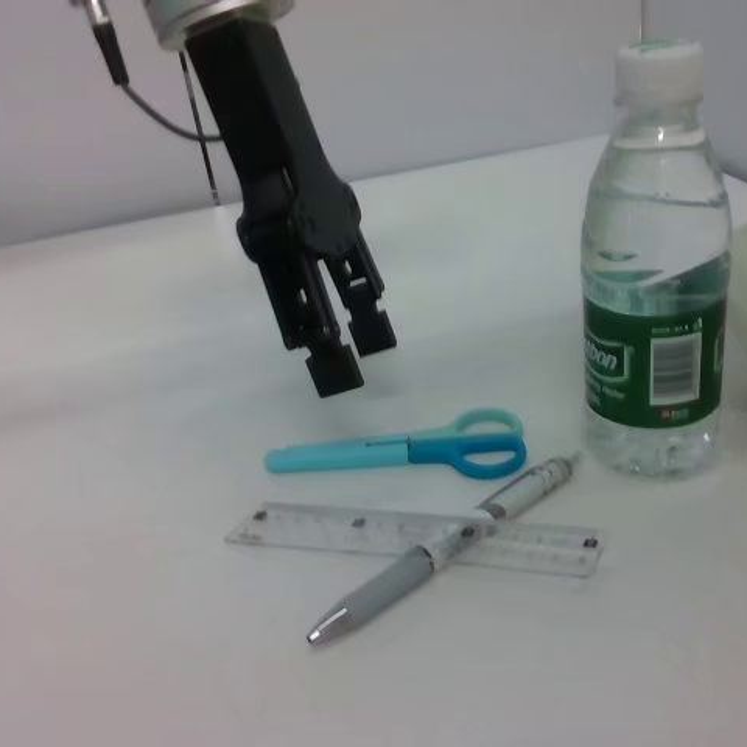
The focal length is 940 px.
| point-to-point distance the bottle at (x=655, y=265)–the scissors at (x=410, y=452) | 5.9 inches. |
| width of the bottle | 2.3 inches. |
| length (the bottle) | 7.1 inches. |
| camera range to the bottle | 14.4 inches. |
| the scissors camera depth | 17.5 inches. |
